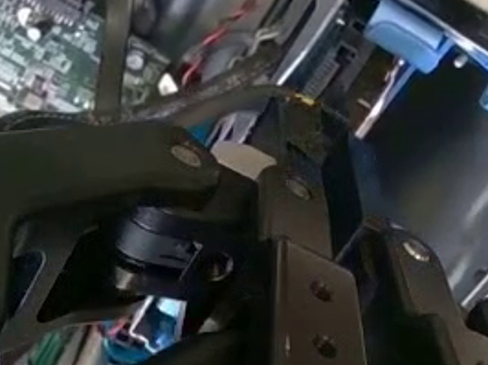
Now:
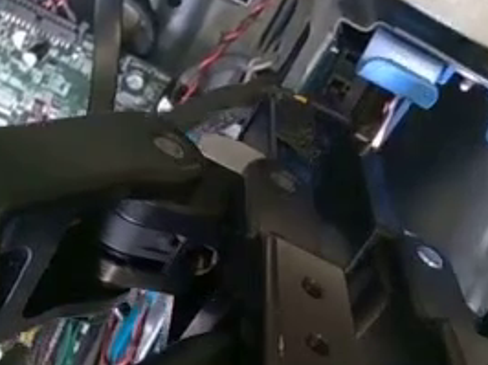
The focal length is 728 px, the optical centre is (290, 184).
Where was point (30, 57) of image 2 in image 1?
[34, 33]
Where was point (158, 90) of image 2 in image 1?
[157, 71]
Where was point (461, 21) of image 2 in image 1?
out of view
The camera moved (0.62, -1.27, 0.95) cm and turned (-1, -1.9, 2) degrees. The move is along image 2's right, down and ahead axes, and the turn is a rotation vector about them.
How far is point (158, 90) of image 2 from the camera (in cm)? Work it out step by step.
In image 1: (157, 71)
Lens distortion: small
With the camera's turn undone = (157, 71) rotated by (1, 1.9, -2) degrees = (177, 63)
Shift in y = 63 - 90 = -27 px
Pixels from centre = 63 - 184 = -121 px
Depth = (focal length × move down - pixels from centre × move ahead) / shift = (728 × (-1.27) - (-121) × 0.95) / (-27) = (-924.56 - (-114.95)) / (-27) = -809.61 / (-27) = 30.0 cm
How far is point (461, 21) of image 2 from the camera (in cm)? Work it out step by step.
In image 1: out of view, so can't triangulate
Depth ≈ 12.5 cm
